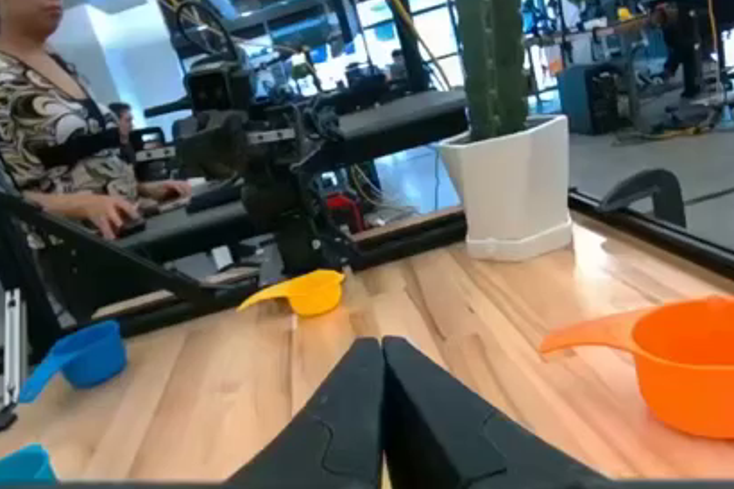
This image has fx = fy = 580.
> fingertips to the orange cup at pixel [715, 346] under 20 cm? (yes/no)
no
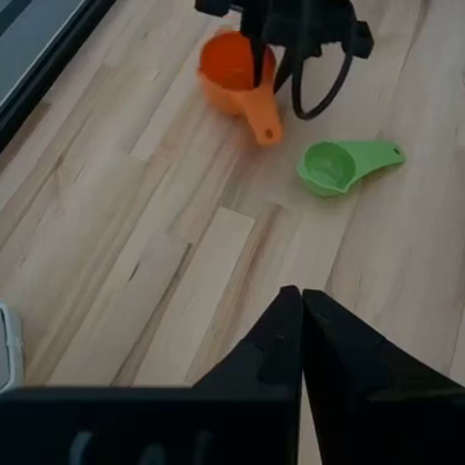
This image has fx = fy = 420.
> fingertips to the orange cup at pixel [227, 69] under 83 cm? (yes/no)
yes
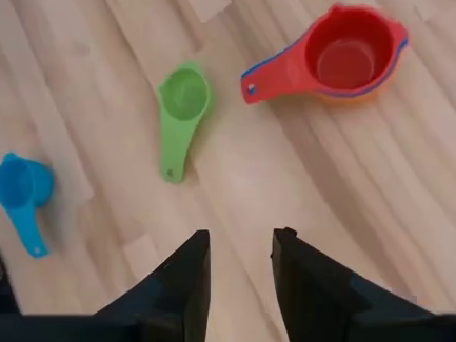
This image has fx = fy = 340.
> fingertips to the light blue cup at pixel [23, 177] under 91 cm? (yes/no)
yes
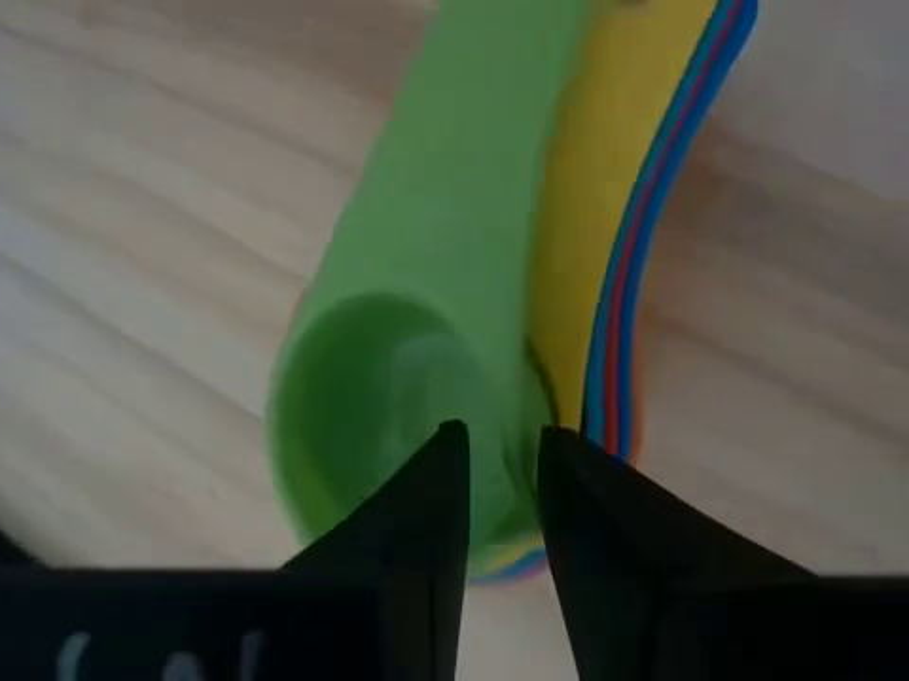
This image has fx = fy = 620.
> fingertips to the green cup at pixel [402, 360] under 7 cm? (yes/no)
yes
